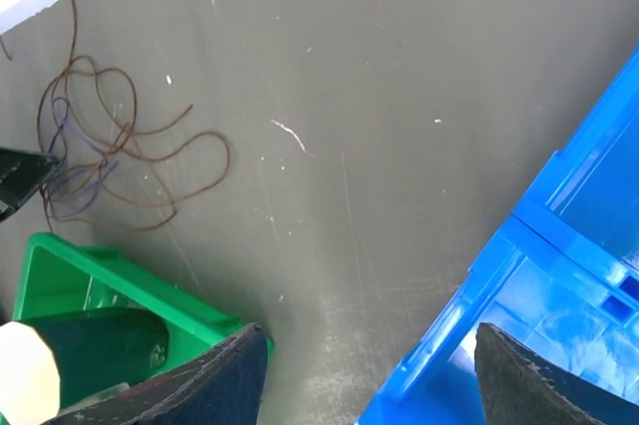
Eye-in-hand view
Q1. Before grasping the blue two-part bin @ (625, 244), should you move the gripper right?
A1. Yes

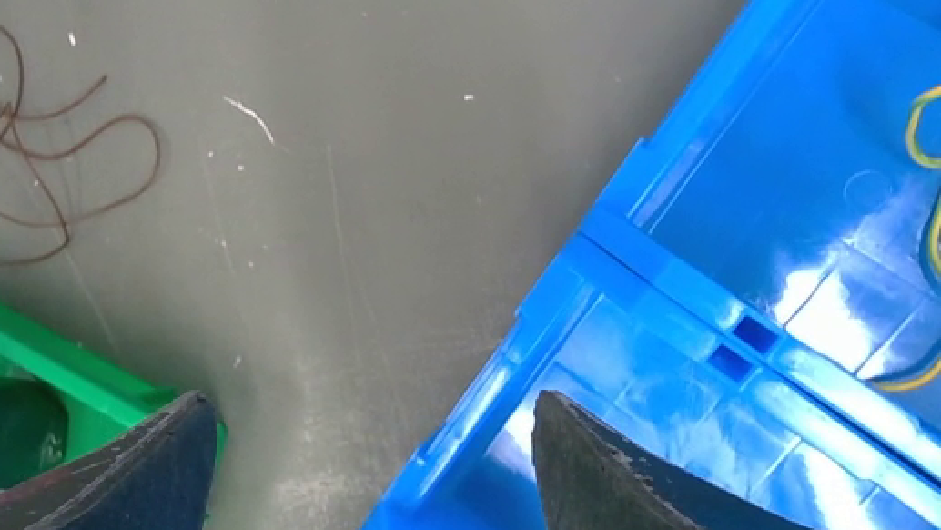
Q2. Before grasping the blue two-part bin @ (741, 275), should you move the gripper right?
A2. Yes

